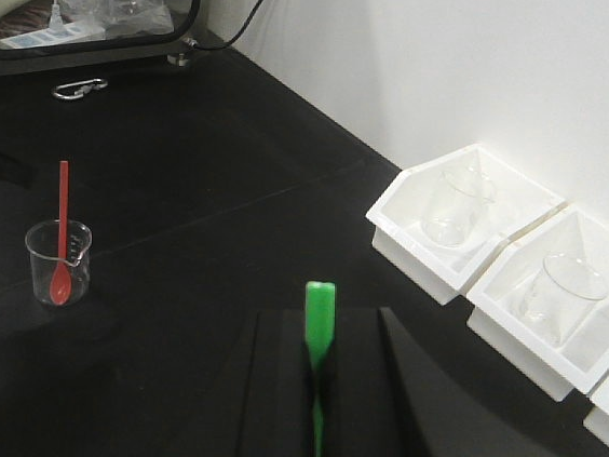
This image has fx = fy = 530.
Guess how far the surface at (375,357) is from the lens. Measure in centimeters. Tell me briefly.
The distance from the camera to the surface at (375,357) is 10.1 centimeters.

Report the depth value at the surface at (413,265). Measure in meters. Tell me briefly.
The depth of the surface at (413,265) is 0.691 meters.

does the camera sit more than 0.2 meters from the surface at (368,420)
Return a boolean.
False

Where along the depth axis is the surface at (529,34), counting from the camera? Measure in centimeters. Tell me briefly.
Seen from the camera, the surface at (529,34) lies at a depth of 70.7 centimeters.

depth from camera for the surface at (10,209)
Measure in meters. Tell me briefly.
In camera coordinates, the surface at (10,209) has a depth of 0.637 meters.

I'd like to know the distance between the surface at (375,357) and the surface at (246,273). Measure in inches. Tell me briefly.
Going straight from the surface at (375,357) to the surface at (246,273) covers 21.8 inches.

